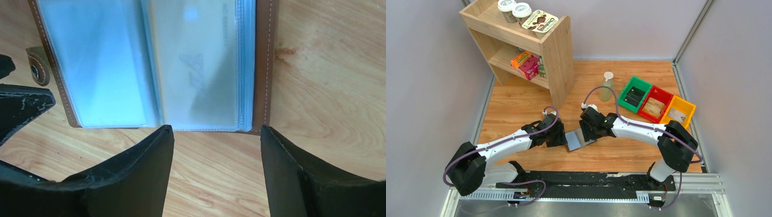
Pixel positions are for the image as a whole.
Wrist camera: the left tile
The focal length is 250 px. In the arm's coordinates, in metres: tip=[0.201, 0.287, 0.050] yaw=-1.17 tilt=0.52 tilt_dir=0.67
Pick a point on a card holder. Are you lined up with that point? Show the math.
Card holder: pixel (149, 54)
Going straight down, the gripper lands at: (213, 114)
Offset right in the picture ~ -0.042 m
Offset up in the picture ~ 0.042 m
Picture right, in the arm's axes = (cos(yaw), sin(yaw)) = (cos(-1.17), sin(-1.17)) = (0.390, -0.921)
Picture up, in the arm's axes = (-sin(yaw), cos(yaw)) = (0.921, 0.390)
Move = offset right * picture right + offset up * picture up = -0.042 * (0.390, -0.921) + 0.042 * (0.921, 0.390) = (0.022, 0.055) m
New position = tip + move = (0.201, 0.287) + (0.022, 0.055) = (0.223, 0.342) m
Distance to move = sqrt(0.022**2 + 0.055**2) = 0.059 m
Lined up (within 0.02 m)? 0.059 >= 0.02, so no
